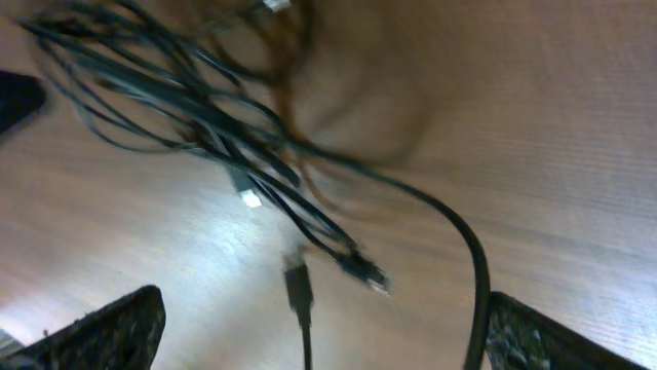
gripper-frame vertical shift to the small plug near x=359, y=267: down by 5.4 cm
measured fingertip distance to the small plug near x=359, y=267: 10.3 cm
